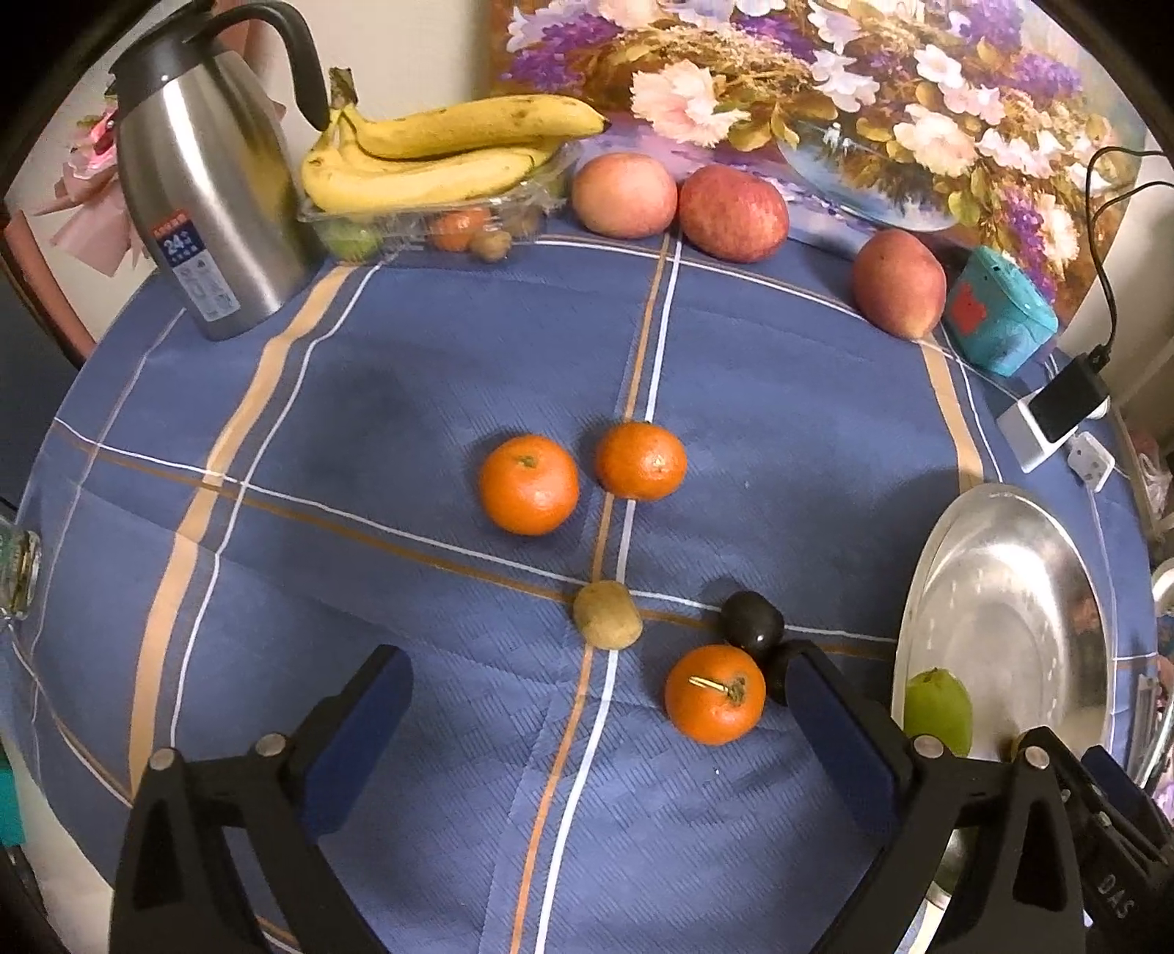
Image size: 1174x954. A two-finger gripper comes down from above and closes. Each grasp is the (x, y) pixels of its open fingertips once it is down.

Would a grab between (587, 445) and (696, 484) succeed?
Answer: Yes

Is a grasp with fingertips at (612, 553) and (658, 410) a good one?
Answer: Yes

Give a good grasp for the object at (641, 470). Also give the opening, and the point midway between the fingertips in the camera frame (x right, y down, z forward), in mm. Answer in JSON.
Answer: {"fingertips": [[631, 555], [641, 407]], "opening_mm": 72, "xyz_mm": [18, -17, 190]}

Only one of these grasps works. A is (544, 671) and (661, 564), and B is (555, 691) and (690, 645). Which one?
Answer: A

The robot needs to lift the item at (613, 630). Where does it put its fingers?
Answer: [[589, 557], [623, 682]]

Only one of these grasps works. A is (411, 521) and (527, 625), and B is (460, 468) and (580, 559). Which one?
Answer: B

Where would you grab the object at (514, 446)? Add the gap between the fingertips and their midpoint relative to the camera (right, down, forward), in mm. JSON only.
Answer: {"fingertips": [[515, 424], [551, 580]], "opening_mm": 74, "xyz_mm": [-26, -8, 185]}

